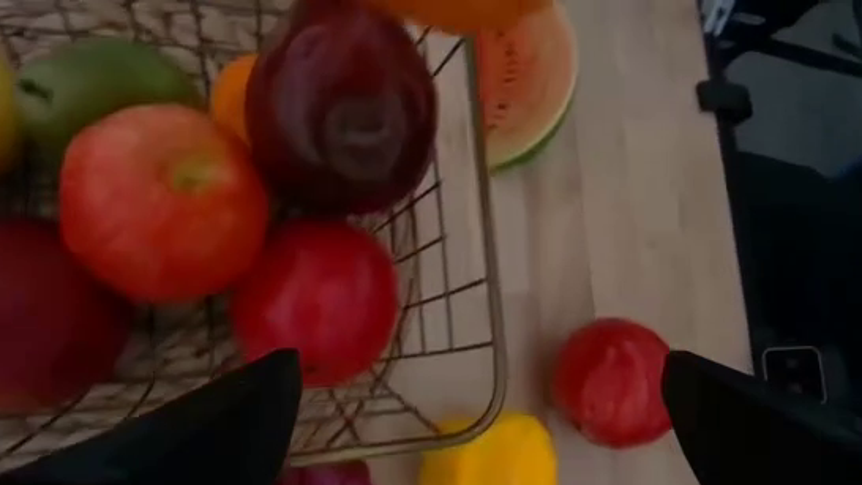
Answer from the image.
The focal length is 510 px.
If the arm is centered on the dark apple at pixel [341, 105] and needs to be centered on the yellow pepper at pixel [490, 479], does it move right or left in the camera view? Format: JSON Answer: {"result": "right"}
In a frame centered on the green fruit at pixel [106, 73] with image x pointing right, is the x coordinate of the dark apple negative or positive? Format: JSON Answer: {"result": "positive"}
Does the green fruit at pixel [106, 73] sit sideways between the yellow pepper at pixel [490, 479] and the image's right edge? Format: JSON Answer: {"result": "no"}
